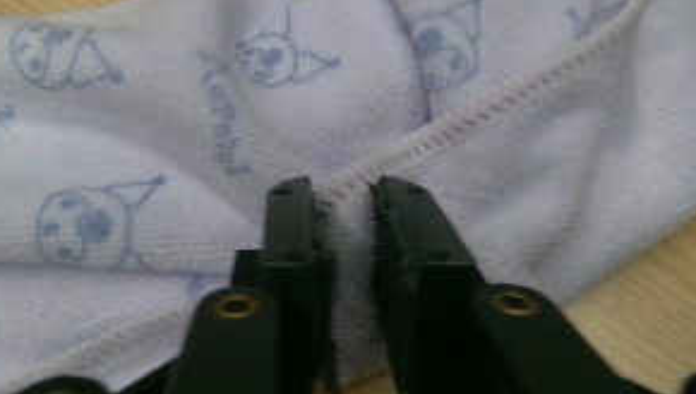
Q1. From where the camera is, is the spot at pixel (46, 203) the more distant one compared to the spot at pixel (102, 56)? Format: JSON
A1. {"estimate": false}

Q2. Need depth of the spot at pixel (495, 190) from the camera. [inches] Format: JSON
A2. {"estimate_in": 5.0}

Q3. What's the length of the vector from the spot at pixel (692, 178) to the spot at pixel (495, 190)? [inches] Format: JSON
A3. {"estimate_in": 2.2}

